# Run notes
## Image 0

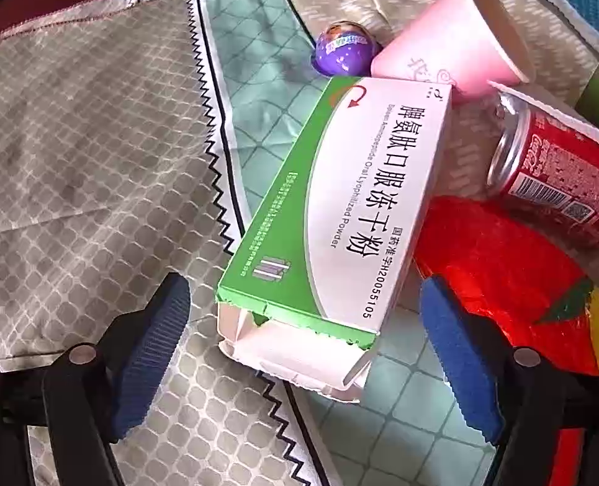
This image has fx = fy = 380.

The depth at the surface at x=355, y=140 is 172 millimetres.
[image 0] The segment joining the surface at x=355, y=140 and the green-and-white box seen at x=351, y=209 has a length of 40 millimetres.
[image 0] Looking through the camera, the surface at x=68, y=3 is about 459 millimetres away.
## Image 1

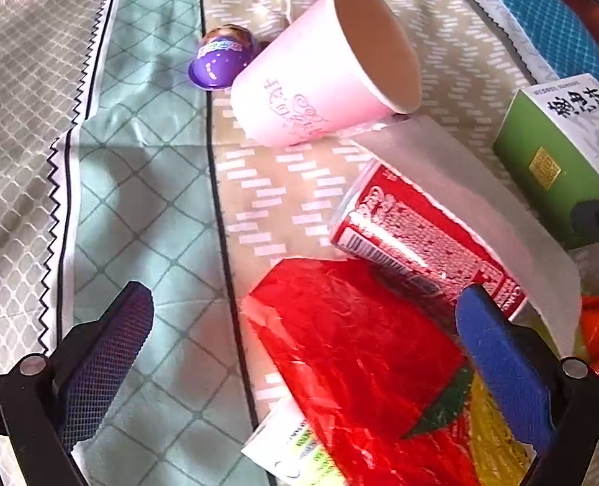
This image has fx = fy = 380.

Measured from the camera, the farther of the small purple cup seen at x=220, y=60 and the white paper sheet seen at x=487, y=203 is the small purple cup.
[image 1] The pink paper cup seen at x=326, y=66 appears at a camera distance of 143 millimetres.
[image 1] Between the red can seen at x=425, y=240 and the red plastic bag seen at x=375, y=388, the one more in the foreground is the red plastic bag.
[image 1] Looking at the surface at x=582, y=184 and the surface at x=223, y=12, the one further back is the surface at x=223, y=12.
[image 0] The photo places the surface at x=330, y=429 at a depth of 152 millimetres.
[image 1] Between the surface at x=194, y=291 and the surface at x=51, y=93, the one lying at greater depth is the surface at x=51, y=93.
